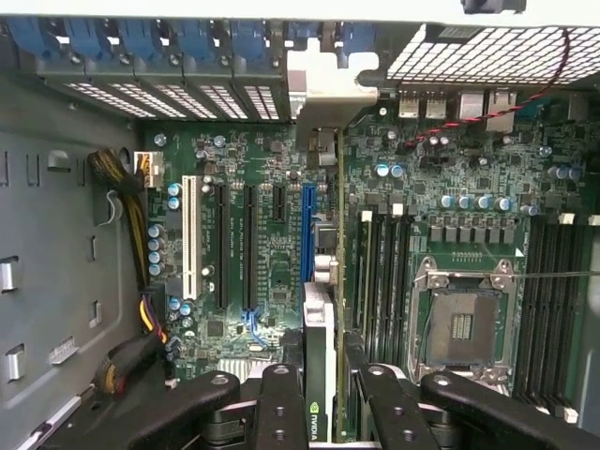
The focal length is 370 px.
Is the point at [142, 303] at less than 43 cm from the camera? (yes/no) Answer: Yes.
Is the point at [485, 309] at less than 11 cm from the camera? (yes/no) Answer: No.
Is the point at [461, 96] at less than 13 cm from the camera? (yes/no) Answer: No.
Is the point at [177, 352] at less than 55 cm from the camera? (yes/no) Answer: Yes.
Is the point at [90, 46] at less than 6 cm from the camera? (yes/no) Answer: No.
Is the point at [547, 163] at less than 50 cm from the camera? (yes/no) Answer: Yes.
